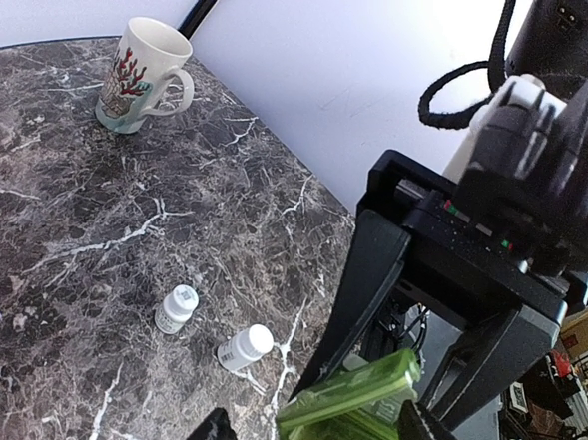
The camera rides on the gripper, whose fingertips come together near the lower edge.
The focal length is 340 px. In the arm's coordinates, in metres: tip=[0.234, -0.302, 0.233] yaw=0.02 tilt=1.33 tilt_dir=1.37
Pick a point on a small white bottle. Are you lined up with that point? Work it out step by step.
Small white bottle: at (250, 344)
Where the gripper would land if lowered vertically: (319, 422)
Offset right in the picture ~ 0.068 m, after correcting for the viewing angle (in raw pixels, the point is left of the landing spot)
Offset up in the picture ~ 0.126 m
Picture right, in the arm's axes = (cos(yaw), sin(yaw)) = (cos(0.02), sin(0.02)) = (1.000, 0.020)
Picture up, in the arm's axes = (-sin(yaw), cos(yaw)) = (-0.020, 1.000)
Move = offset right * picture right + offset up * picture up = 0.068 * (1.000, 0.020) + 0.126 * (-0.020, 1.000) = (0.065, 0.127) m
New position = tip + move = (0.234, -0.302) + (0.065, 0.127) = (0.299, -0.175) m
Distance to move = sqrt(0.065**2 + 0.127**2) = 0.143 m
Lined up (within 0.02 m)? 0.143 >= 0.02, so no
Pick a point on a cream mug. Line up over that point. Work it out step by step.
Cream mug: at (152, 54)
Where the gripper would land if lowered vertically: (319, 422)
Offset right in the picture ~ -0.163 m
Offset up in the picture ~ 0.344 m
Picture right, in the arm's axes = (cos(yaw), sin(yaw)) = (cos(0.02), sin(0.02)) = (1.000, 0.020)
Picture up, in the arm's axes = (-sin(yaw), cos(yaw)) = (-0.020, 1.000)
Move = offset right * picture right + offset up * picture up = -0.163 * (1.000, 0.020) + 0.344 * (-0.020, 1.000) = (-0.170, 0.341) m
New position = tip + move = (0.234, -0.302) + (-0.170, 0.341) = (0.064, 0.039) m
Distance to move = sqrt((-0.170)**2 + 0.341**2) = 0.381 m
Lined up already (within 0.02 m)? 0.381 >= 0.02, so no
